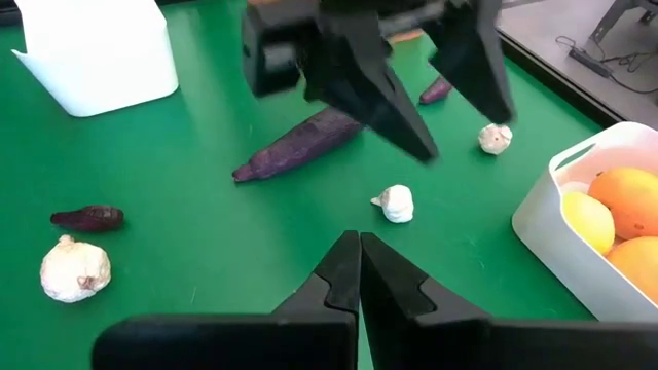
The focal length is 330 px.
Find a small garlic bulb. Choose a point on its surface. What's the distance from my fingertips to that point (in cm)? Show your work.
Where the fingertips would meet: pixel (363, 243), depth: about 10.9 cm
Small garlic bulb: pixel (394, 201), depth: about 30.4 cm
Forward = object depth - fingertip depth = 30.4 - 10.9 = 19.5 cm
Right of the fingertips: about 4.7 cm
Down from the fingertips: about -0.4 cm
Total distance = sqrt(forward^2 + right^2 + down^2) = sqrt(19.5^2 + 4.7^2 + (-0.4)^2) = 20.1 cm
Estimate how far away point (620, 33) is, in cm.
227.5
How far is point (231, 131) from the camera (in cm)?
37.8
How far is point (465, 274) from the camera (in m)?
0.292
